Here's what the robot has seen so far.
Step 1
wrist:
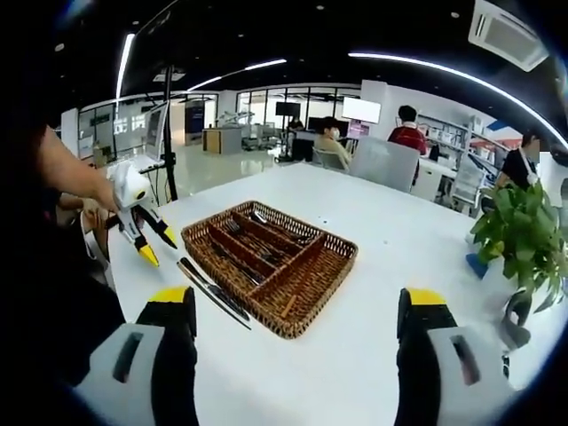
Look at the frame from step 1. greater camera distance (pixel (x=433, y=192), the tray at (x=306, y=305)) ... pixel (x=433, y=192)
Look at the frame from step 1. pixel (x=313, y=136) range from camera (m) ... 4.5
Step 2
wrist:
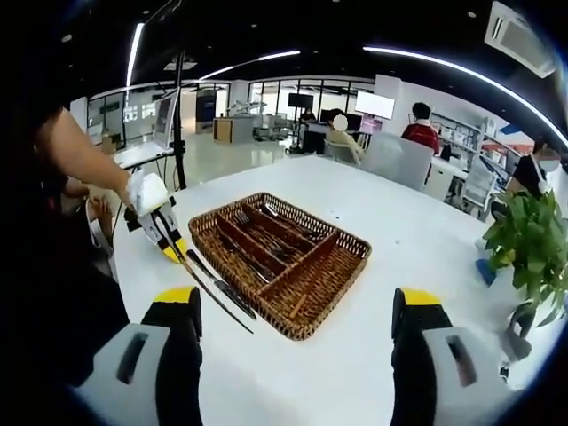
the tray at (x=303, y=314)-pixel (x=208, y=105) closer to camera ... tray at (x=303, y=314)
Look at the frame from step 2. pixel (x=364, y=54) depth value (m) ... 3.3
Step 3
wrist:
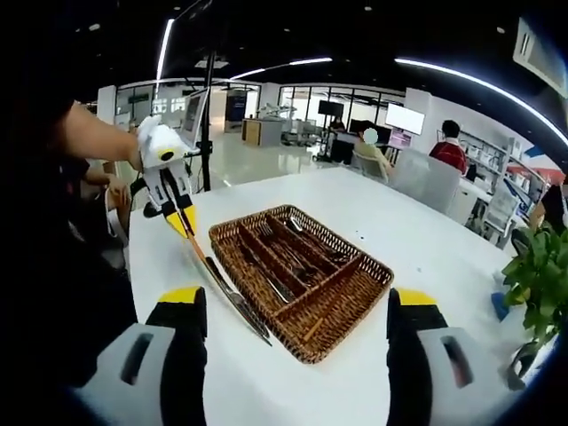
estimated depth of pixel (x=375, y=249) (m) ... 0.5
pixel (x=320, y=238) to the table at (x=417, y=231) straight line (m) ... 0.4
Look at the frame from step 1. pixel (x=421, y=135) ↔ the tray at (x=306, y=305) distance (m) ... 2.3
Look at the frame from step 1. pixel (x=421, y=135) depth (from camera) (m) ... 1.7
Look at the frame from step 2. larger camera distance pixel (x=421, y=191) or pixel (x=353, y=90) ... pixel (x=353, y=90)
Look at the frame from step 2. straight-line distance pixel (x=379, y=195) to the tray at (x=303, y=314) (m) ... 0.6
